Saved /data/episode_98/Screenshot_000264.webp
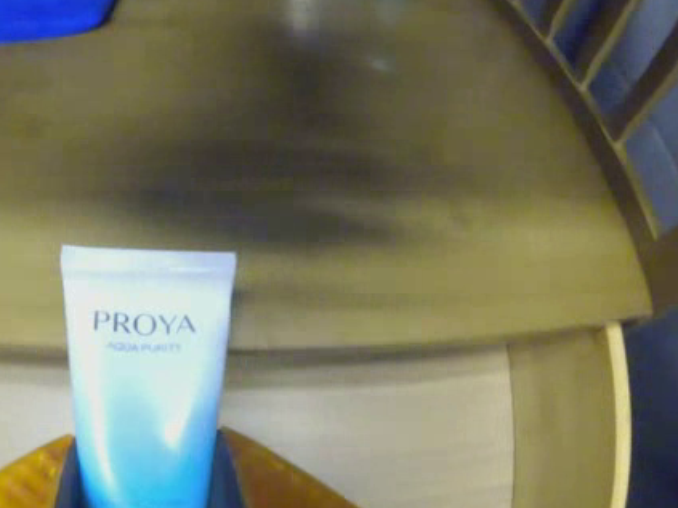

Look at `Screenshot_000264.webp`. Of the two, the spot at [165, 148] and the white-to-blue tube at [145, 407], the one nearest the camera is the white-to-blue tube at [145, 407].
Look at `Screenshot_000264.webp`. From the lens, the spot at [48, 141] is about 20.9cm away.
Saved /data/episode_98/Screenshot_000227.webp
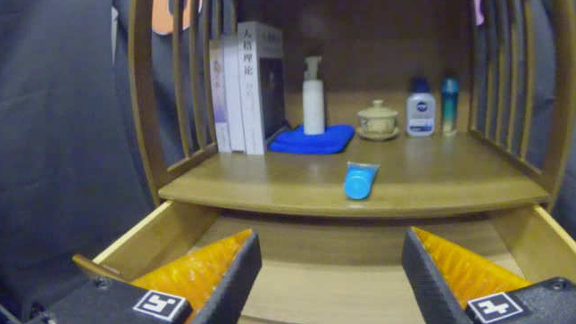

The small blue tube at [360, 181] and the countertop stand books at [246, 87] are 28.6cm apart.
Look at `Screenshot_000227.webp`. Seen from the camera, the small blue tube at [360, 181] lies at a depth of 32.9cm.
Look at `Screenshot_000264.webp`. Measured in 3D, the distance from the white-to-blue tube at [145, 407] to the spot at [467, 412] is 25.4cm.
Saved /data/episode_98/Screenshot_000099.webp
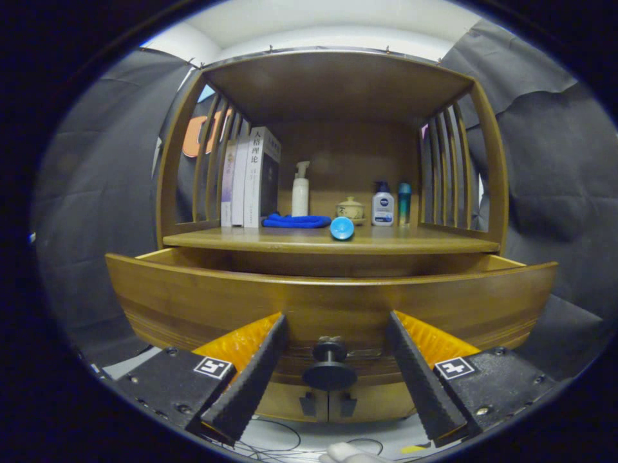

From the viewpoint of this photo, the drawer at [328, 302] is 14.0cm away.
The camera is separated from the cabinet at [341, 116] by 51.5cm.
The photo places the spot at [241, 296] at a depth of 14.8cm.
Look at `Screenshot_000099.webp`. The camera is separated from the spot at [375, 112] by 46.3cm.
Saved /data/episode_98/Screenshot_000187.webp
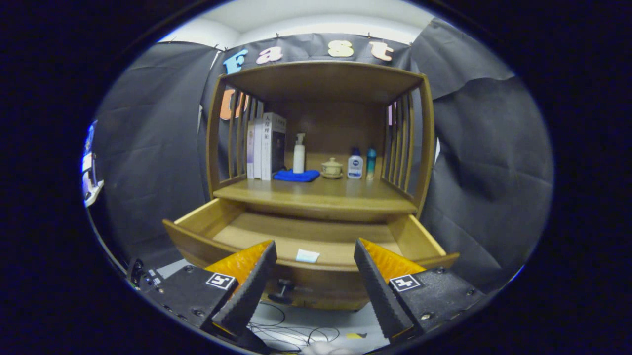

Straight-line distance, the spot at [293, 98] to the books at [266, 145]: 26.5cm.
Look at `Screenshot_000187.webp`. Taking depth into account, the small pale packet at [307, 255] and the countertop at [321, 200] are 15.0cm apart.
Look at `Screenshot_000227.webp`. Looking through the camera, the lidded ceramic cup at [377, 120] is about 53.7cm away.
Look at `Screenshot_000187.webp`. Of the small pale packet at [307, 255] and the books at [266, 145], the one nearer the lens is the small pale packet.
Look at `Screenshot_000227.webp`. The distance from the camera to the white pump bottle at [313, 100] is 58.4cm.
